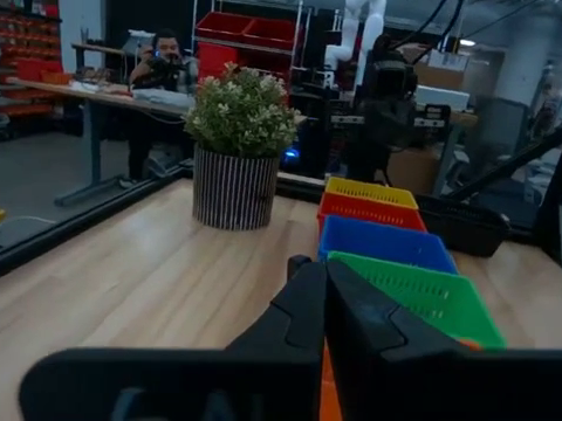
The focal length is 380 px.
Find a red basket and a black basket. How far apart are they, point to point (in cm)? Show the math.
Red basket: at (340, 205), depth: about 64.7 cm
Black basket: at (472, 228), depth: about 67.1 cm
Gap in the image plane: about 24.2 cm
Depth gap = 67.1 - 64.7 = 2.4 cm
Straight-line distance = sqrt(gap in the image plane^2 + depth gap^2) = sqrt(24.2^2 + 2.4^2) = 24.3 cm
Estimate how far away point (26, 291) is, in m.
0.38
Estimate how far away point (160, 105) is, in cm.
233.1
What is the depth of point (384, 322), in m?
0.07
